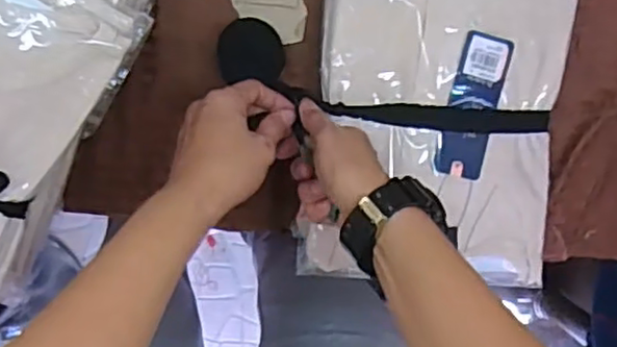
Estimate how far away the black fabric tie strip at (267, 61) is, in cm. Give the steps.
Endpoints: (220, 32), (543, 133)
True size ≈ 29.0 cm
Size in pixels = √((543 − 220)² + (133 − 32)²) = 338 px
Focal length ≈ 690 px
Distance = focal length × true size ÷ size in pixels = 690 × 29.0 ÷ 338 = 59.2 cm
